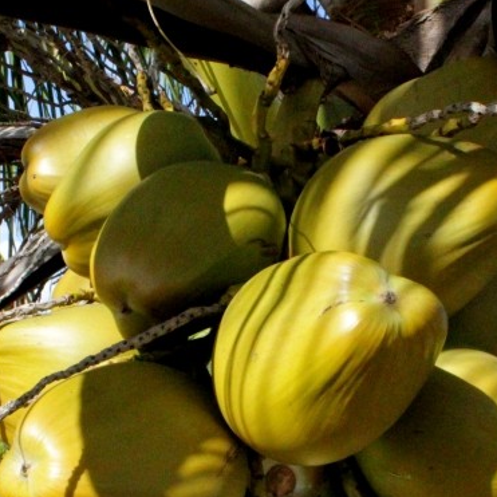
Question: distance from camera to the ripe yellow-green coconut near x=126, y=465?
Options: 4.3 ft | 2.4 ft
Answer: 4.3 ft

